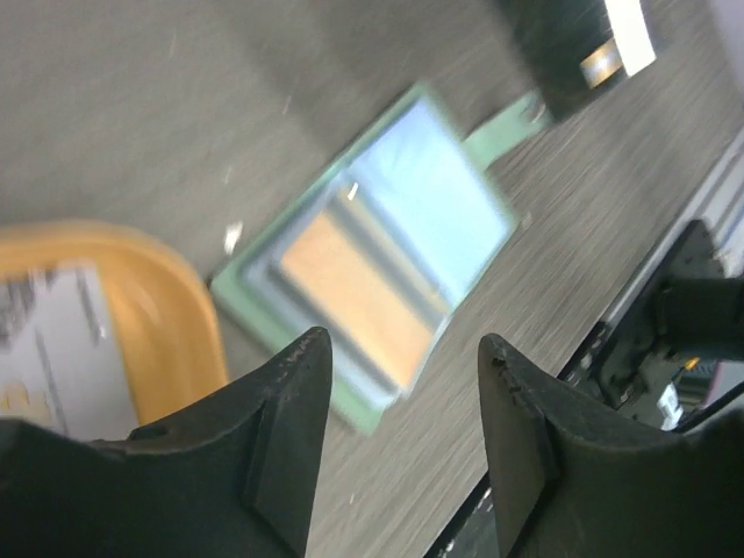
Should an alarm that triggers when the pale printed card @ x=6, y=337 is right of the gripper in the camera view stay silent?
Yes
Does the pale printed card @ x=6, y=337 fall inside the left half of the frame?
Yes
